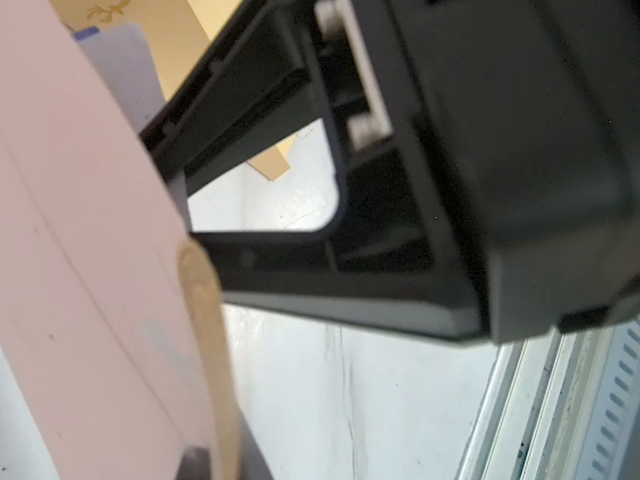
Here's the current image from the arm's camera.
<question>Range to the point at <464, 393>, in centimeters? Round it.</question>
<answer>34</answer>
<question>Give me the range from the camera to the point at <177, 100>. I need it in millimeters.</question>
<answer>96</answer>
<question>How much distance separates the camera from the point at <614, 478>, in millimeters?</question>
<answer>404</answer>
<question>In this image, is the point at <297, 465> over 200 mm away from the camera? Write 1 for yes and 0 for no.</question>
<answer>1</answer>
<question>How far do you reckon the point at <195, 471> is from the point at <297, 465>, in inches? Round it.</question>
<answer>8</answer>
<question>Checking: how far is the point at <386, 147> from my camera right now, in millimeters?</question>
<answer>73</answer>
